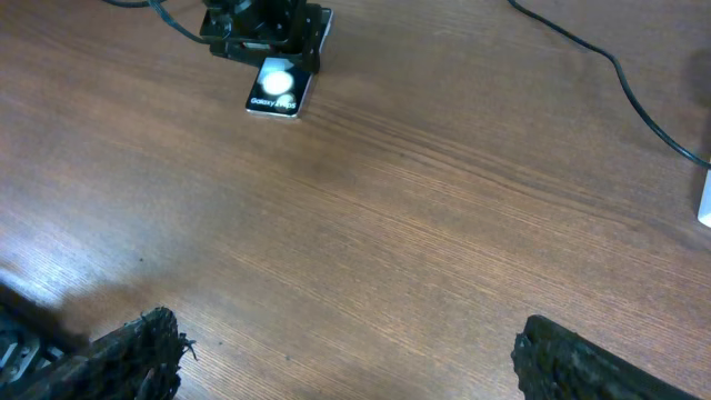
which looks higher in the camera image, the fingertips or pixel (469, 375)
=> the fingertips
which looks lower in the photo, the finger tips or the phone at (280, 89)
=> the finger tips
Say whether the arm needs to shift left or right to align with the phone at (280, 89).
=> left
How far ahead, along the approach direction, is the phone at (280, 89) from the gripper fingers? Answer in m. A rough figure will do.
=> 0.38 meters
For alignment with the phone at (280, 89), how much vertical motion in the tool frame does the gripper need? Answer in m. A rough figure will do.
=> up 0.01 meters
